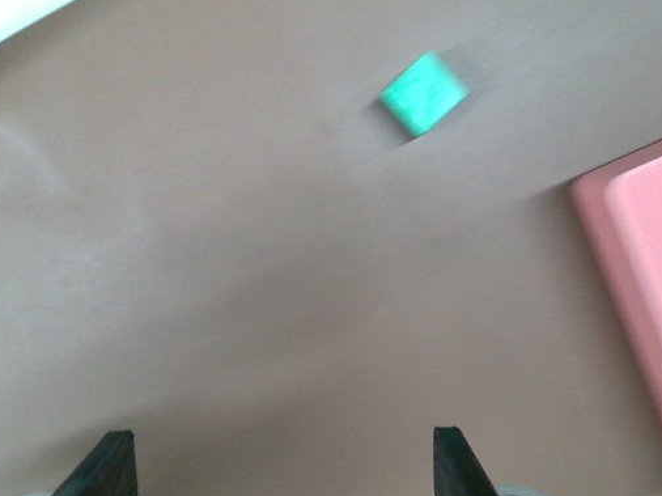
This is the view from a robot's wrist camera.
| true width of the green cube near x=427, y=90 | 6 cm. |
